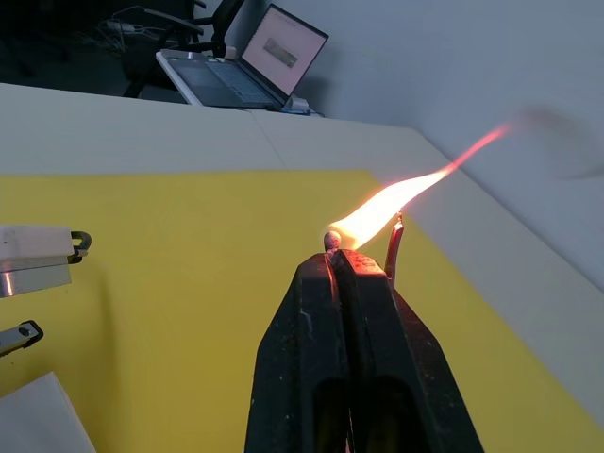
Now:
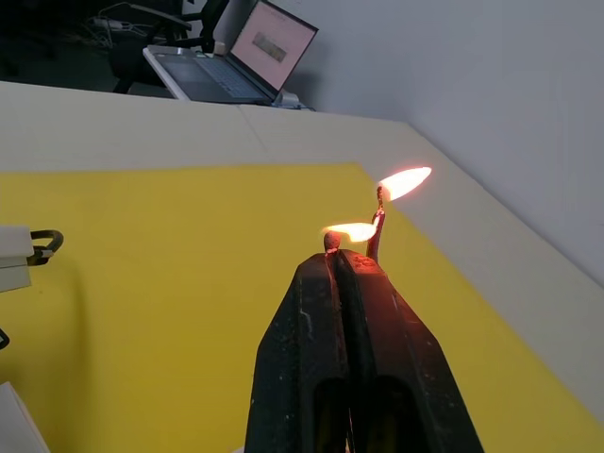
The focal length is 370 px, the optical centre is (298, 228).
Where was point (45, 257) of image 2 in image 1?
[80, 256]
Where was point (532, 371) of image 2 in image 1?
[537, 377]
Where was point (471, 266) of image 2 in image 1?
[478, 273]
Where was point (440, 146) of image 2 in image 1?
[448, 154]
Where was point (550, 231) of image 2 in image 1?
[557, 240]
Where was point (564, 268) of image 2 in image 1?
[571, 277]
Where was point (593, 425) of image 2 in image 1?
[597, 432]
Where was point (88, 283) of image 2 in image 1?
[112, 283]
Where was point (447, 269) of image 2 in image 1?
[455, 276]
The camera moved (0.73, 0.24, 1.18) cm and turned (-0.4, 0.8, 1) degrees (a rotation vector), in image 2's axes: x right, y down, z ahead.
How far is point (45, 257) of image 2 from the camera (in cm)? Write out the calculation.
Same point in image 1: (80, 256)
Lens distortion: small
Corrected for the turn = (80, 256) rotated by (0.4, -0.8, -1) degrees = (74, 258)
Shift in x = 74 − 45 = 29 px
Pixels from centre = 74 − 298 = -224 px
Depth = (focal length × move right − pixels from centre × move ahead) / shift = (370 × 0.73 − (-224) × 1.18) / 29 = (270.1 − (-264.32)) / 29 = 534.42 / 29 = 18.4 cm
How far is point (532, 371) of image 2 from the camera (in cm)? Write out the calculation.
Same point in image 1: (537, 377)
Lens distortion: too large to triangulate
Depth ≈ 35.1 cm
